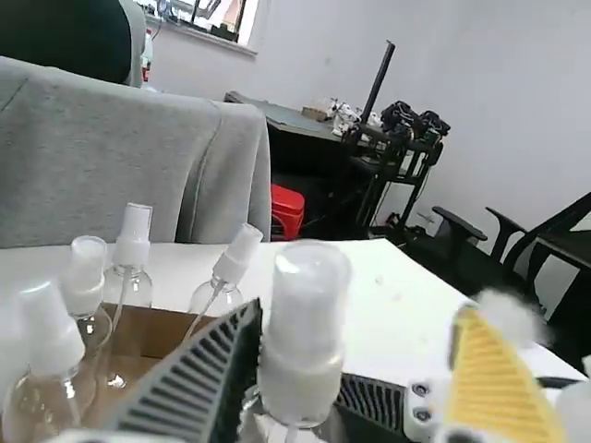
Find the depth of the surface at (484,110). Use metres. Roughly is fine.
2.4
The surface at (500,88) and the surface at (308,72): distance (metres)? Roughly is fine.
1.1
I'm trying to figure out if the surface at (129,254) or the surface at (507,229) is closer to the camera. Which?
surface at (129,254)
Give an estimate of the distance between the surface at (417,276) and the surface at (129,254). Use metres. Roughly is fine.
0.5
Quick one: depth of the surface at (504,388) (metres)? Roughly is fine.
0.1
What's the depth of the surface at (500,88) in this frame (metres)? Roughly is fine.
2.3
